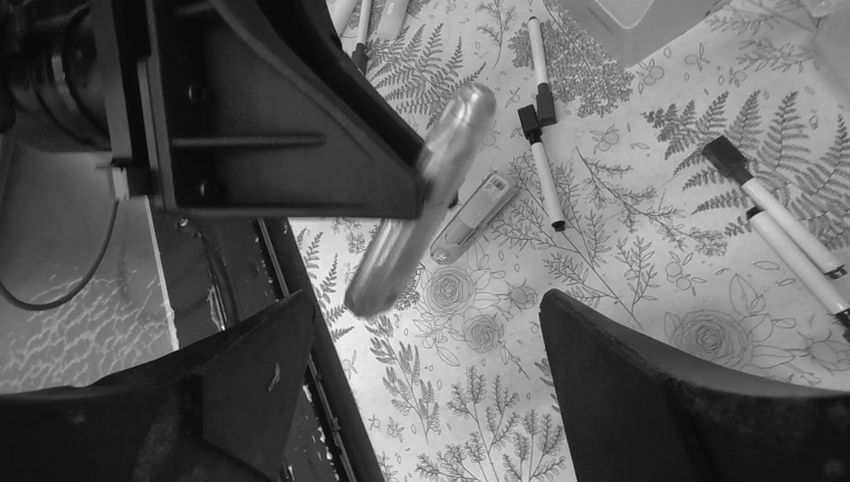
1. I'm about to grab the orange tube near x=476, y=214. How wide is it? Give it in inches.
roughly 1 in
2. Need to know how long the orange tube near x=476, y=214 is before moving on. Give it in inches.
My estimate is 3 in.
